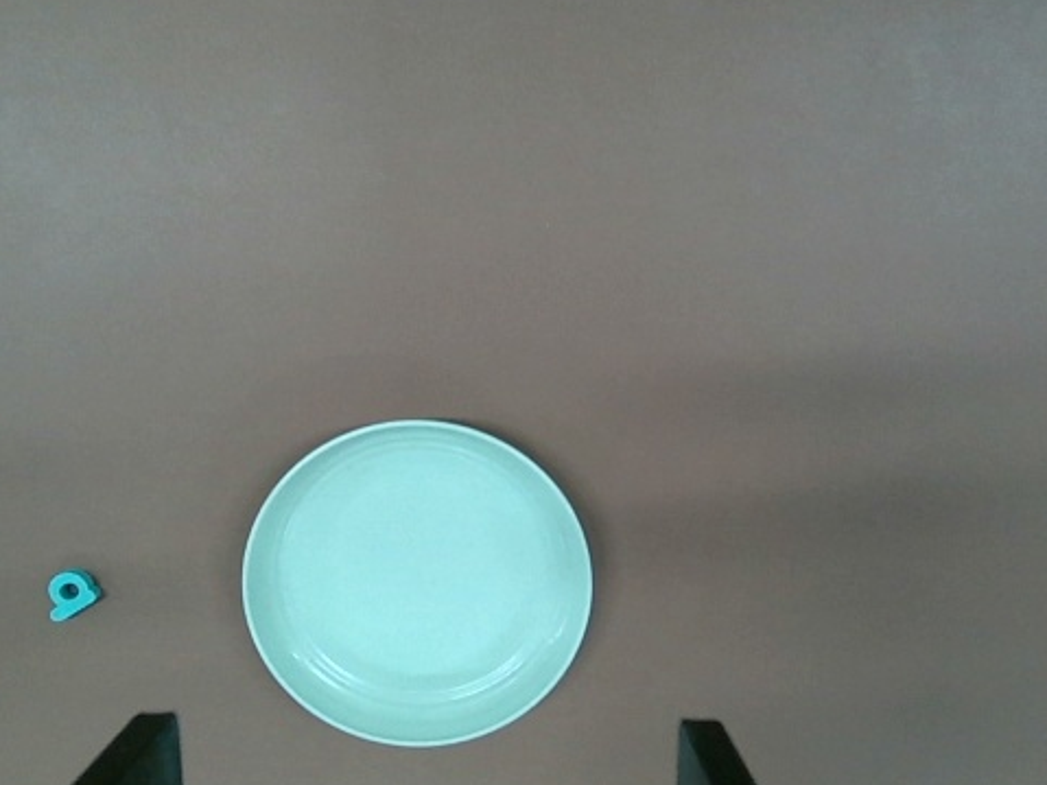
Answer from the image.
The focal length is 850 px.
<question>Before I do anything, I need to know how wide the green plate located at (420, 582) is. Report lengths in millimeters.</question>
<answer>I'd put it at 199 mm.</answer>
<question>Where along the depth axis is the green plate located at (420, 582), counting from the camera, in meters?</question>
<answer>I'd say 0.502 m.</answer>
